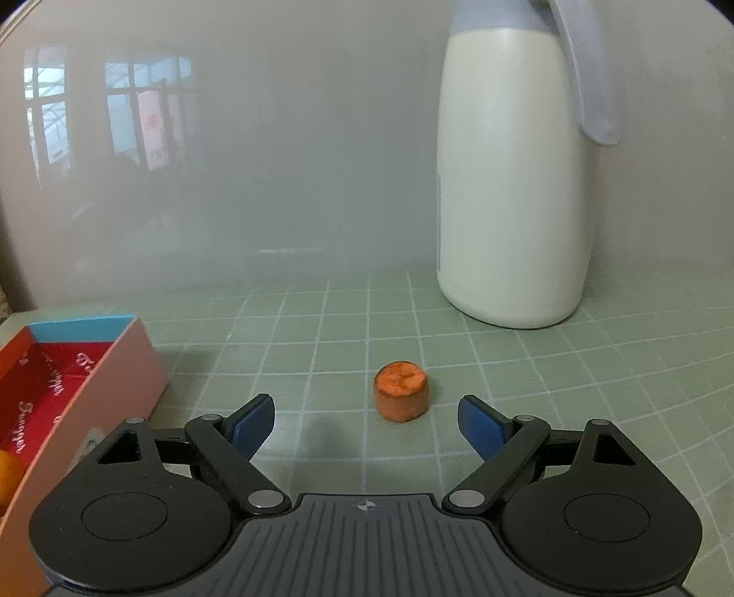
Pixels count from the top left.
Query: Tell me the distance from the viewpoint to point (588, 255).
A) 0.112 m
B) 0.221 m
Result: B
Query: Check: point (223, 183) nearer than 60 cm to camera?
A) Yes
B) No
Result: A
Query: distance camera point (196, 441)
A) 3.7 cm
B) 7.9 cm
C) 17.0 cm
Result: B
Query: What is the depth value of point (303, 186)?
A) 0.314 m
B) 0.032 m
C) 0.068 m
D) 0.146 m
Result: A
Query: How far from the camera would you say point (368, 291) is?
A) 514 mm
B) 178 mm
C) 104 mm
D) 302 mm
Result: D
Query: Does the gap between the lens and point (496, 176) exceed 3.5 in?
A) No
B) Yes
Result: B
